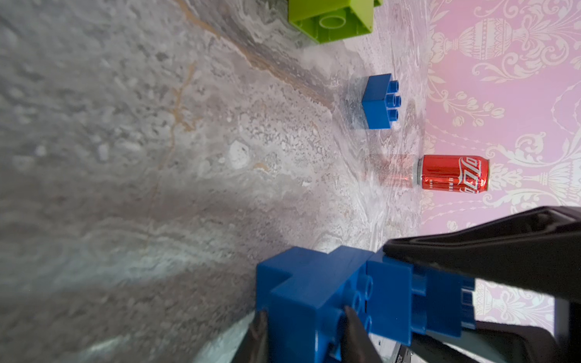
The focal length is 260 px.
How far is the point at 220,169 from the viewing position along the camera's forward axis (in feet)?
0.314

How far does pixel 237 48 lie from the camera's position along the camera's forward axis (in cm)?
9.8

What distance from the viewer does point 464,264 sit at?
3.94 inches

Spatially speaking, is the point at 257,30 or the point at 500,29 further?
the point at 500,29

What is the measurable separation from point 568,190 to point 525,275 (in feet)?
2.075

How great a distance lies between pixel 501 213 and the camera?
0.559 m

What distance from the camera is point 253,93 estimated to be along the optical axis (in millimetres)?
107

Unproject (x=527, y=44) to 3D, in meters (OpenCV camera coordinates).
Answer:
(0.491, -0.266, 0.500)

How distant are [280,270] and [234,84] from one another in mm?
72

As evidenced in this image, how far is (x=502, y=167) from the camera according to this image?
0.547 meters

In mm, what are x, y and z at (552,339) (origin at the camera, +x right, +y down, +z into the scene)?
(126, 71, 120)

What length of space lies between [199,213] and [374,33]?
224 mm

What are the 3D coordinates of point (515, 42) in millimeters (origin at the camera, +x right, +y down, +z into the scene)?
(474, -274, 511)

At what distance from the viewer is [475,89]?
0.558 metres

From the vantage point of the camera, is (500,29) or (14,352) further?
(500,29)

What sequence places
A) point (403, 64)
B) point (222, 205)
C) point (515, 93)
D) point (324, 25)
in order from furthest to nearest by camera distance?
point (515, 93), point (403, 64), point (324, 25), point (222, 205)

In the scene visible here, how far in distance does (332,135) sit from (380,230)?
0.525 ft

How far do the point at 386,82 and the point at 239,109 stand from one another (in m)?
0.158

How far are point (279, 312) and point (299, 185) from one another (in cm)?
6.5

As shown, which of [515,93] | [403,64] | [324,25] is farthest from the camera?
[515,93]

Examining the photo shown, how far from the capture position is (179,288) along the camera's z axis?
0.280 feet

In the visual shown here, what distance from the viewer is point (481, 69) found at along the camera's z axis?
54.8cm
